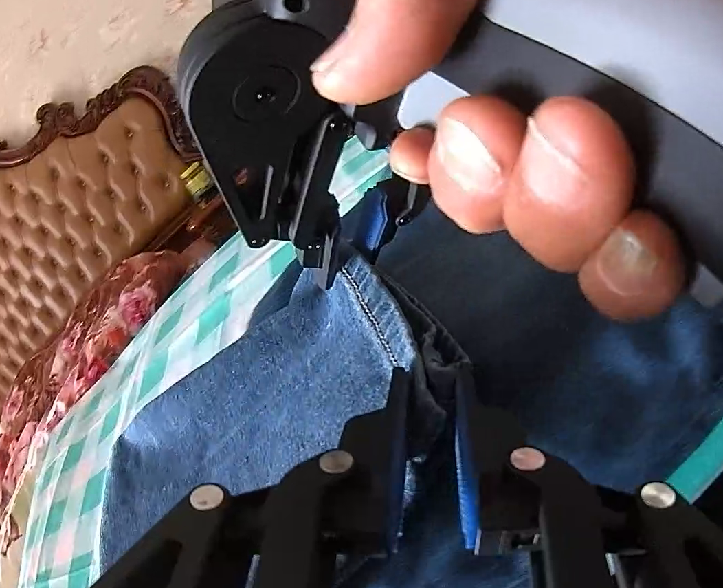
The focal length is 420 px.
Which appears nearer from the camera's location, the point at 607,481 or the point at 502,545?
the point at 502,545

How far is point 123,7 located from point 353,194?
1475mm

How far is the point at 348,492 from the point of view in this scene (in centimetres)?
7.9

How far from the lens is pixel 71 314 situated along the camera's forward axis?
1.431 meters

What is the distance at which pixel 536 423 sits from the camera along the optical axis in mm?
122

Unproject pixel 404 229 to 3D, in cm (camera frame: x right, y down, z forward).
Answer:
(2.5, -3.9, 25.1)

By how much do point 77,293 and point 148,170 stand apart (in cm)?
58.0

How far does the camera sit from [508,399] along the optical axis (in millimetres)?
133

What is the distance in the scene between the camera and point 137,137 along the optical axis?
4.167 feet

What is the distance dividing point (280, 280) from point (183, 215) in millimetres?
1284

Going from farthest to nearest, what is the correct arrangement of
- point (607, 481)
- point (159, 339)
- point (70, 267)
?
point (70, 267), point (159, 339), point (607, 481)

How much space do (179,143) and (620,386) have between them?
5.044 feet

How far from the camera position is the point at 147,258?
1.225m

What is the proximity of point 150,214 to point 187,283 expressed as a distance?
3.213 ft

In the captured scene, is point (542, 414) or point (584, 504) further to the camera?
point (542, 414)

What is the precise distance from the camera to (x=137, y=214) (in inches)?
54.20

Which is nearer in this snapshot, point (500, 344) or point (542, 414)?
point (542, 414)

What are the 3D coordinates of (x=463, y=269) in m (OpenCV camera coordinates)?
(0.046, -0.011, 0.190)

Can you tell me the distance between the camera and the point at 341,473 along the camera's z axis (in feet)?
0.263

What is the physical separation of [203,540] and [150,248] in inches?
61.92

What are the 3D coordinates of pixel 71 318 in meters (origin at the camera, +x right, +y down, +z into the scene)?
(-1.069, 0.099, 1.282)

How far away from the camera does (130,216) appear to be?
1.373m

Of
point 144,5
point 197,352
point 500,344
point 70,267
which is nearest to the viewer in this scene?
point 500,344
